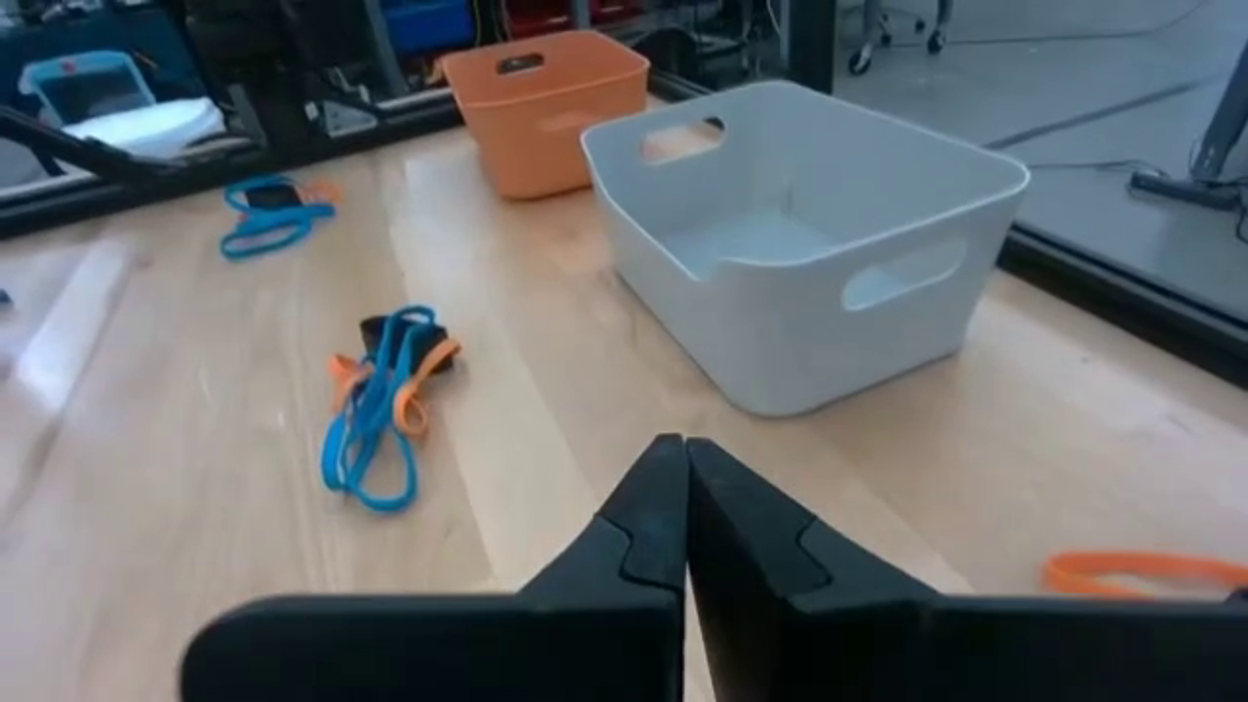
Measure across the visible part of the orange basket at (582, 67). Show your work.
Real span ≈ 13.0 cm
Opposite edges: (469, 130), (644, 95)
Span in the image = √((644 - 469)² + (130 - 95)²) = 178 px
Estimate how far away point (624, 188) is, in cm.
38.3
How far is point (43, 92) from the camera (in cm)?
218.1
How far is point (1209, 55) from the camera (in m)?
2.963
